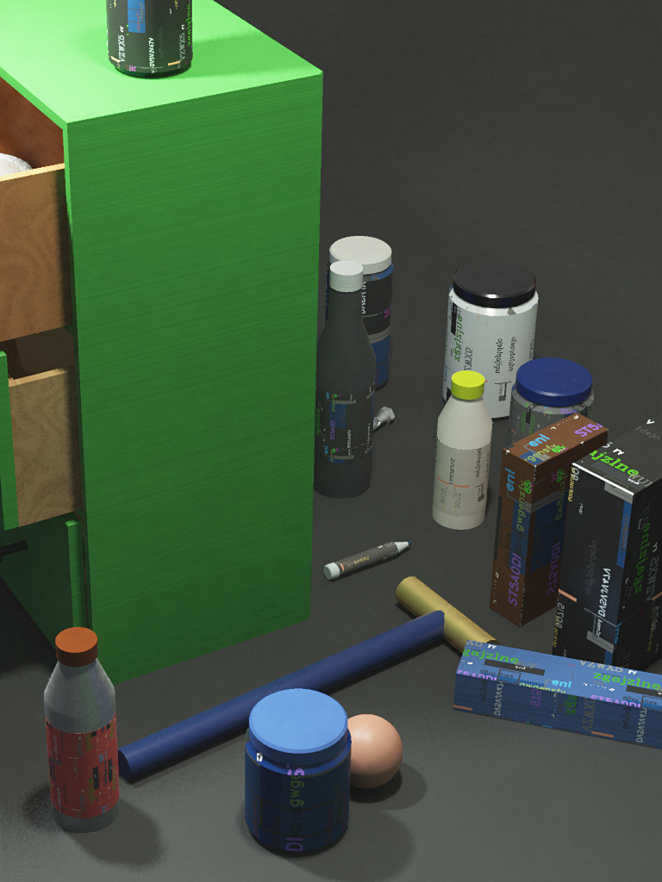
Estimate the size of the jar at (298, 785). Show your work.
True size ≈ 11.8 cm
Endpoints: (298, 689), (298, 850)
Size in pixels = 850 - 689 = 161 px
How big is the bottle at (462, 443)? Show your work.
True size ≈ 15.4 cm
Endpoints: (457, 529), (468, 370)
Size in pixels = √((468 - 457)² + (529 - 370)²) = 159 px
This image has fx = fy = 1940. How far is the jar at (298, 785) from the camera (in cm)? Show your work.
Depth = focal length × true size / size in pixels = 1940 × 11.8 / 161 = 142.2 cm
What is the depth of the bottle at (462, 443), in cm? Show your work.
Depth = focal length × true size / size in pixels = 1940 × 15.4 / 159 = 187.9 cm
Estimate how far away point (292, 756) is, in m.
1.395
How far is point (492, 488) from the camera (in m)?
1.875
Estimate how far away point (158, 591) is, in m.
1.584
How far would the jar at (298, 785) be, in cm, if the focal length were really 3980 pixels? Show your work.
Depth = focal length × true size / size in pixels = 3980 × 11.8 / 161 = 291.7 cm
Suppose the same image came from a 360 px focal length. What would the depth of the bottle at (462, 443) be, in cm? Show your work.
Depth = focal length × true size / size in pixels = 360 × 15.4 / 159 = 34.9 cm
